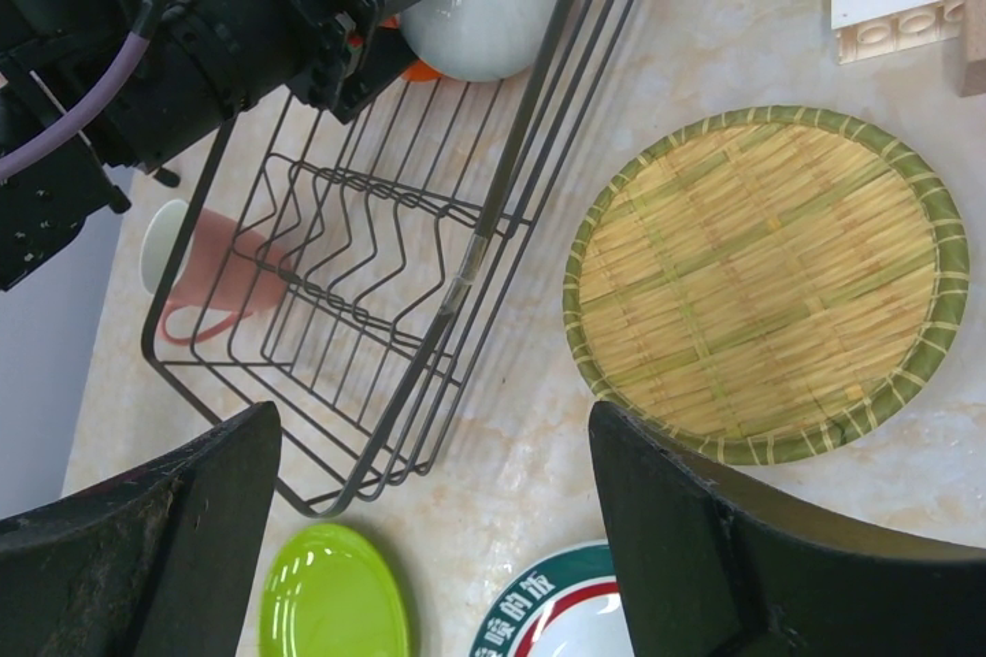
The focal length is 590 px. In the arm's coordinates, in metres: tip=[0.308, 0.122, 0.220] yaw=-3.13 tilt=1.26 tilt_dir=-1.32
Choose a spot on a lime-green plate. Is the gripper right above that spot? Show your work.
Lime-green plate: pixel (332, 601)
Spot straight below the gripper: (675, 469)
Offset right in the picture: about -0.252 m
Offset up in the picture: about -0.081 m
Picture right, in the arm's axes = (cos(yaw), sin(yaw)) = (cos(-3.13), sin(-3.13)) = (-1.000, -0.012)
Picture up, in the arm's axes = (-sin(yaw), cos(yaw)) = (0.012, -1.000)
Move = offset right * picture right + offset up * picture up = -0.252 * (-1.000, -0.012) + (-0.081) * (0.012, -1.000) = (0.251, 0.084) m
New position = tip + move = (0.308, 0.122) + (0.251, 0.084) = (0.559, 0.206) m
Distance to move = sqrt(0.251^2 + 0.084^2) = 0.265 m
Lined up (within 0.02 m)? 0.265 >= 0.02, so no
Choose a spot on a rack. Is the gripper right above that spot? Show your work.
Rack: pixel (396, 201)
Spot straight below the gripper: (675, 469)
Offset right in the picture: about -0.186 m
Offset up in the picture: about 0.213 m
Picture right, in the arm's axes = (cos(yaw), sin(yaw)) = (cos(-3.13), sin(-3.13)) = (-1.000, -0.012)
Picture up, in the arm's axes = (-sin(yaw), cos(yaw)) = (0.012, -1.000)
Move = offset right * picture right + offset up * picture up = -0.186 * (-1.000, -0.012) + 0.213 * (0.012, -1.000) = (0.189, -0.211) m
New position = tip + move = (0.308, 0.122) + (0.189, -0.211) = (0.497, -0.089) m
Distance to move = sqrt(0.189^2 + (-0.211)^2) = 0.283 m
Lined up (within 0.02 m)? 0.283 >= 0.02, so no
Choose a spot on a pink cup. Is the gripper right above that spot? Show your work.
Pink cup: pixel (214, 245)
Spot straight below the gripper: (675, 469)
Offset right in the picture: about -0.308 m
Offset up in the picture: about 0.181 m
Picture right, in the arm's axes = (cos(yaw), sin(yaw)) = (cos(-3.13), sin(-3.13)) = (-1.000, -0.012)
Picture up, in the arm's axes = (-sin(yaw), cos(yaw)) = (0.012, -1.000)
Move = offset right * picture right + offset up * picture up = -0.308 * (-1.000, -0.012) + 0.181 * (0.012, -1.000) = (0.310, -0.177) m
New position = tip + move = (0.308, 0.122) + (0.310, -0.177) = (0.618, -0.055) m
Distance to move = sqrt(0.310^2 + (-0.177)^2) = 0.357 m
Lined up (within 0.02 m)? 0.357 >= 0.02, so no
